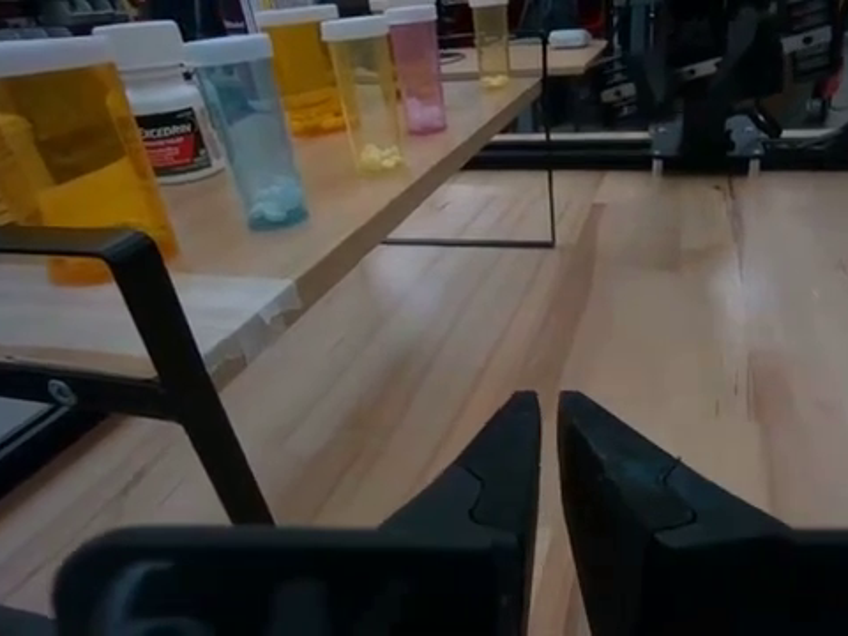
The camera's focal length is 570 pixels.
Relative to the camera, the pink vial at [431, 96] sits at a depth of 31.0 cm.
The yellow vial at [37, 89] sits 16.1 cm from the gripper's fingertips.
The move that takes the tool tip to the small white bottle at [143, 43], in its own frame, is 16.5 cm left, 8.6 cm up and 17.2 cm forward.
In the photo, the pink vial at [431, 96] is found to the left of the gripper.
The end-effector-frame vertical offset from the gripper line to the pink vial at [431, 96] comes out to 6.6 cm up.
